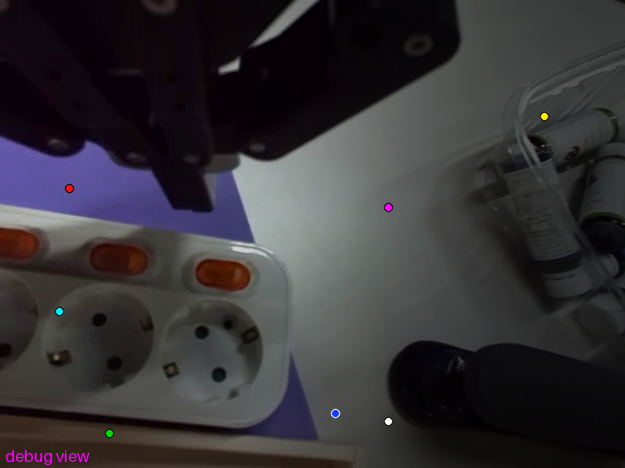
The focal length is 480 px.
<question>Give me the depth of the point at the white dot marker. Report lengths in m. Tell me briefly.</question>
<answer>Roughly 0.232m from the viewpoint.</answer>
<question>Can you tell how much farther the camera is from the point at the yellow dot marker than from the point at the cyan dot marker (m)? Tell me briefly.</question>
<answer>Around 0.122m deeper.</answer>
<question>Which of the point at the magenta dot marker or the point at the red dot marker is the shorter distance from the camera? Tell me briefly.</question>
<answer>It's the point at the red dot marker.</answer>
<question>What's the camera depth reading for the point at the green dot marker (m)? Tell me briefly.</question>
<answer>0.175m or so.</answer>
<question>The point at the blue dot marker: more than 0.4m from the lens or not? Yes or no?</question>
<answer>no</answer>
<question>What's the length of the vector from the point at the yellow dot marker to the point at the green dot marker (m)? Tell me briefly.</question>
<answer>0.287m</answer>
